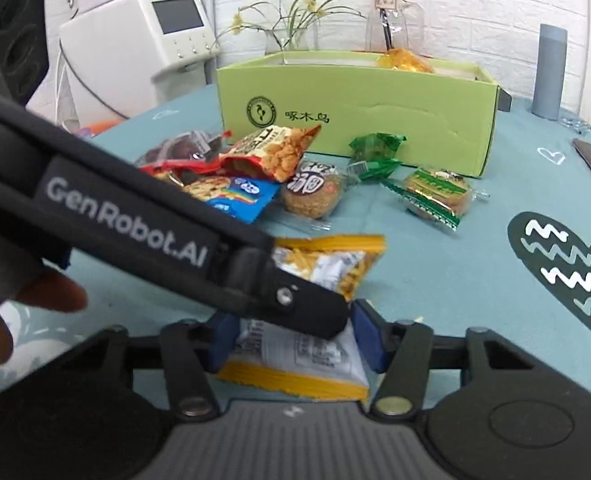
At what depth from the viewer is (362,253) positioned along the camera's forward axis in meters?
0.16

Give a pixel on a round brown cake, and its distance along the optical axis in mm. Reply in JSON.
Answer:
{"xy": [315, 192], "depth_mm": 228}

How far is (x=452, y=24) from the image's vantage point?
23.03 inches

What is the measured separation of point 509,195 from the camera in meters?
0.26

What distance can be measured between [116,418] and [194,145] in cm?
27.4

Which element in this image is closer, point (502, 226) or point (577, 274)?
point (577, 274)

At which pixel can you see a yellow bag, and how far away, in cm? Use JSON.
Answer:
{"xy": [406, 60], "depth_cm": 30.6}

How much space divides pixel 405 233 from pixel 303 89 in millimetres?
173

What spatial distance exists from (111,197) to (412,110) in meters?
0.27

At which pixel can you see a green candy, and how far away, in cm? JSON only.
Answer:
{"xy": [374, 153], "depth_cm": 26.8}

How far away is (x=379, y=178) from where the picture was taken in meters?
0.29

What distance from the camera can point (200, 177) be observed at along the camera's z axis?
274mm

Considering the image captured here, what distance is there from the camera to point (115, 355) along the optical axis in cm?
7.1

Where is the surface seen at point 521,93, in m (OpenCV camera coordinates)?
(0.526, -0.333, 0.603)

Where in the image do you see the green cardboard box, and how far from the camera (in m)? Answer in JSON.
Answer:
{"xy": [354, 115], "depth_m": 0.297}

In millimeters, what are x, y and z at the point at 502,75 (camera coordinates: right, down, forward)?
(476, -370, 602)

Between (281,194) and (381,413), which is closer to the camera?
(381,413)

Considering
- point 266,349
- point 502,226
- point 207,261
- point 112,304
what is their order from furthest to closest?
point 502,226 → point 112,304 → point 266,349 → point 207,261

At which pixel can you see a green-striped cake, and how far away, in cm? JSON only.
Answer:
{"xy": [435, 192], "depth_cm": 23.1}

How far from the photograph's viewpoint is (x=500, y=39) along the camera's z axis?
555 mm

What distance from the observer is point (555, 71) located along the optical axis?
0.42 m

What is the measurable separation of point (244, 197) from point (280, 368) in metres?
0.13
